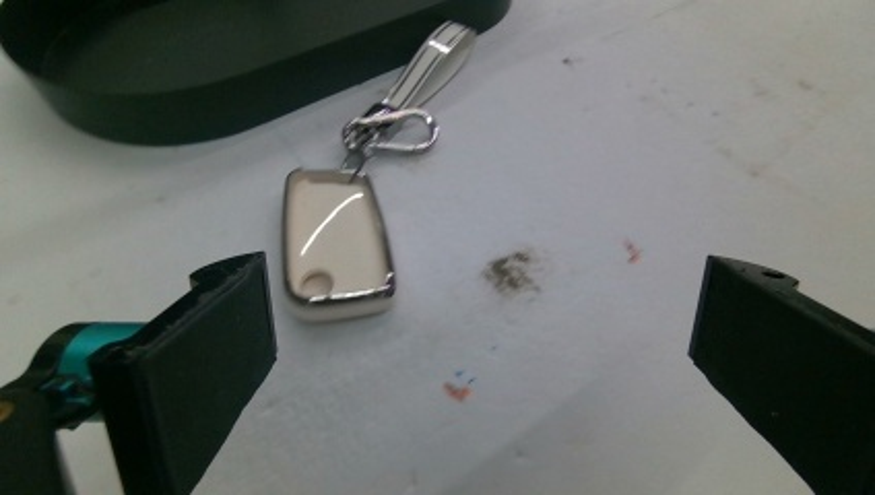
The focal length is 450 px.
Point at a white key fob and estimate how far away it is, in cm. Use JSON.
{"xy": [339, 256], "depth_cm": 17.0}
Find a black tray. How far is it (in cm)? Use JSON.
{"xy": [172, 71], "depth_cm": 24.5}
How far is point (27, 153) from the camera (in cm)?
20.7
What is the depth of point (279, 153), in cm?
21.7
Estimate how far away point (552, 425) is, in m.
0.15
